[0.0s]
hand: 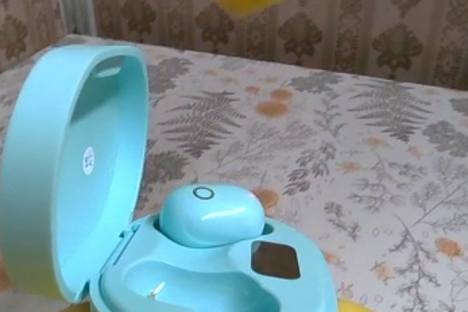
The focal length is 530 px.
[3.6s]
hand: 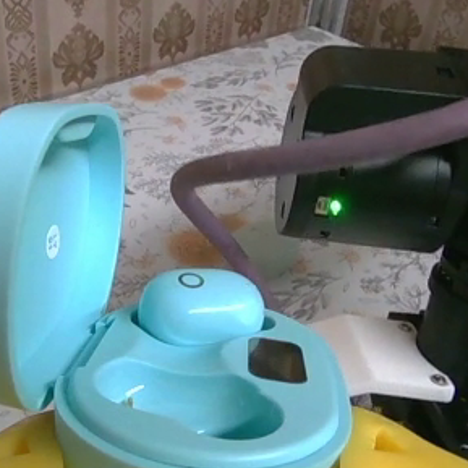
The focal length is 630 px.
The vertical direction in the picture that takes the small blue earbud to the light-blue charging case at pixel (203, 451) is down.
